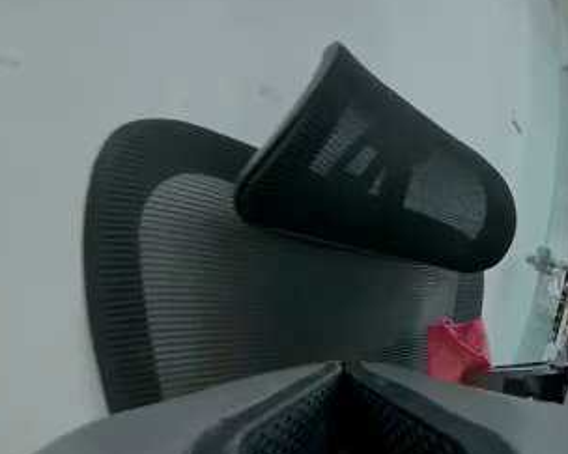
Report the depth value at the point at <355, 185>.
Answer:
The point at <355, 185> sits about 0.225 metres away.
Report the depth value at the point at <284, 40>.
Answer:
The point at <284, 40> sits about 0.312 metres away.
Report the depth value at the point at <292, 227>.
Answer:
The point at <292, 227> sits about 0.213 metres away.
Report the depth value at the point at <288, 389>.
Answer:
The point at <288, 389> sits about 0.086 metres away.
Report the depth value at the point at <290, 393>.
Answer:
The point at <290, 393> sits about 0.083 metres away.
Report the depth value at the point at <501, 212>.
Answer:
The point at <501, 212> sits about 0.292 metres away.
